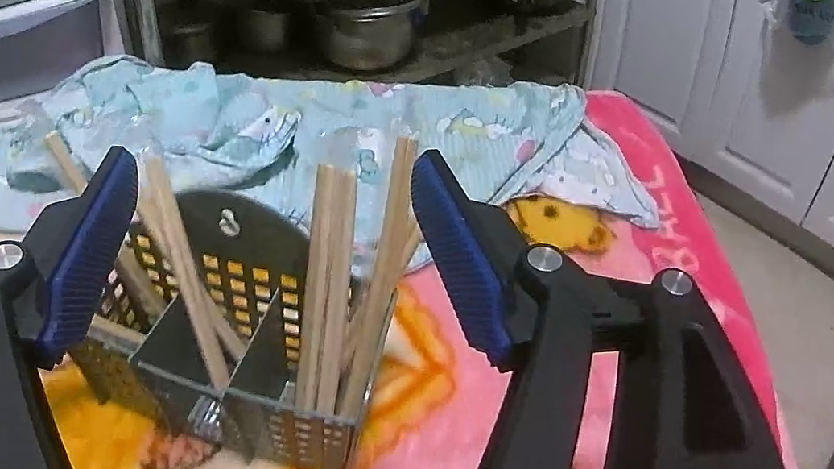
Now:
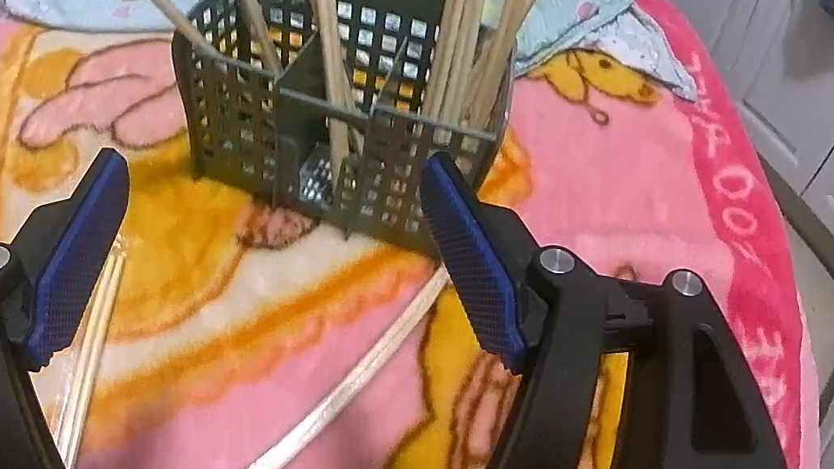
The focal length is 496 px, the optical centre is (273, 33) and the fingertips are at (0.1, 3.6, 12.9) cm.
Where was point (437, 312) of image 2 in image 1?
out of view
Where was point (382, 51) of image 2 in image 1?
[258, 297]
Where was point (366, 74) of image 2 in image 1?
[248, 314]
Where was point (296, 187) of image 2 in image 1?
[191, 422]
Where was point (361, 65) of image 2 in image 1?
[240, 307]
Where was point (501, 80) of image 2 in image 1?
[380, 335]
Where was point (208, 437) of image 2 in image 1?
out of view
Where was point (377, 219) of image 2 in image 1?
[273, 450]
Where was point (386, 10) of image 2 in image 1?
[250, 265]
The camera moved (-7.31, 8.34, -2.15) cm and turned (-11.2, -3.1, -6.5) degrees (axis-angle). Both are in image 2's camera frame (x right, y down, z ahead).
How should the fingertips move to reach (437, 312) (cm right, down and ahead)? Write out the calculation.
Match in image 1: out of view, so can't triangulate
Depth by eye ~ 23.1 cm
Right of the camera ~ 9.0 cm
Down from the camera ~ 15.3 cm
From the fingertips = (right, down, depth) - fingertips = (9.0, 15.3, 23.1) - (0.1, 3.6, 12.9) = (8.9, 11.7, 10.2) cm
Would the fingertips close on that exact spot? no
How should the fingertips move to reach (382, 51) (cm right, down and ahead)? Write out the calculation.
Match in image 1: (258, 297)
Lens distortion: too large to triangulate
Depth by eye ~ 29.1 cm
Right of the camera = (x - centre x) * depth / focal length = (382 - 273) * 29.1 / 496 = 6.4 cm
Down from the camera = (y - centre y) * depth / focal length = (51 - 33) * 29.1 / 496 = 1.1 cm
From the fingertips = (right, down, depth) - fingertips = (6.4, 1.1, 29.1) - (0.1, 3.6, 12.9) = (6.3, -2.5, 16.2) cm
Would the fingertips close on that exact spot? no
